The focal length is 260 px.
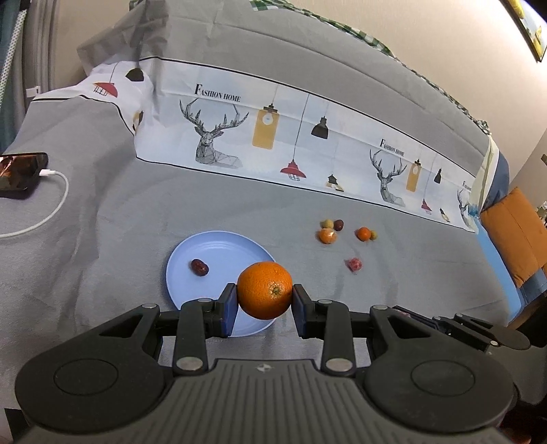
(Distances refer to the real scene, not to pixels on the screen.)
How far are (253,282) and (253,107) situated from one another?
0.631 meters

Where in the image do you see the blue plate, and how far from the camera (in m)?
(205, 246), 0.446 m

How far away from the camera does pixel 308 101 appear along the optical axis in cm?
67.2

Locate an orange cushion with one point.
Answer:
(516, 236)

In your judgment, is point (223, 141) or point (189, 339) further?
point (223, 141)

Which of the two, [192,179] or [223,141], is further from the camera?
[223,141]

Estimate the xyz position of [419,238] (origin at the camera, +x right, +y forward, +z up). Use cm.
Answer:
(51.0, 73.6, -3.4)

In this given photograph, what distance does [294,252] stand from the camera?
52.4 centimetres

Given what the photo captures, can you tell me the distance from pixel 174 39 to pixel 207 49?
9.1cm

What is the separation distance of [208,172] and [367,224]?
0.451m

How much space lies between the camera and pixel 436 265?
2.190ft

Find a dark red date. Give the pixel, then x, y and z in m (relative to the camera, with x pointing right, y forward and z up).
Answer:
(199, 267), at (-0.108, 0.400, -0.064)

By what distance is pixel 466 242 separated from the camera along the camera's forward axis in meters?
0.867

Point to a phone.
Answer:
(21, 174)

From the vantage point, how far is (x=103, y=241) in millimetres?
369

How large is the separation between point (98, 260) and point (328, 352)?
16.04 inches

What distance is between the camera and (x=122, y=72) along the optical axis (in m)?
0.488

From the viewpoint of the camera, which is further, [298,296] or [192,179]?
[192,179]

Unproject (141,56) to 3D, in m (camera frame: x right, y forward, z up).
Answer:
(-0.339, 0.514, 0.467)

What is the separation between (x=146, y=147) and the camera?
551 mm

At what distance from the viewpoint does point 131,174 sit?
47.8cm
